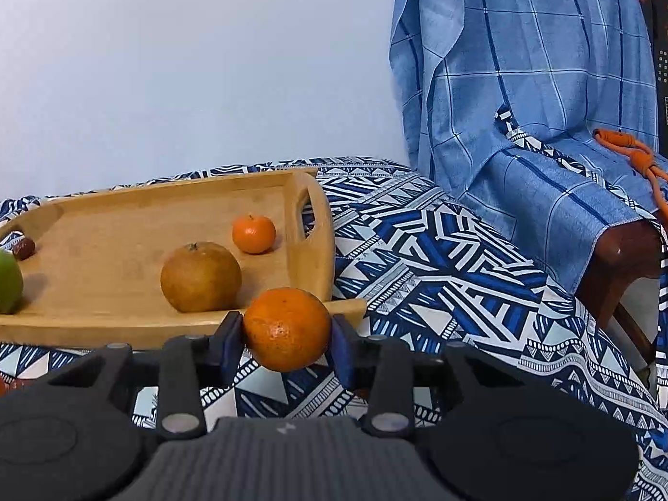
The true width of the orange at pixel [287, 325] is 3 centimetres.
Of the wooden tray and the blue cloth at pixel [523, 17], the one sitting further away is the blue cloth.
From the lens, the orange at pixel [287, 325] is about 12 centimetres away.
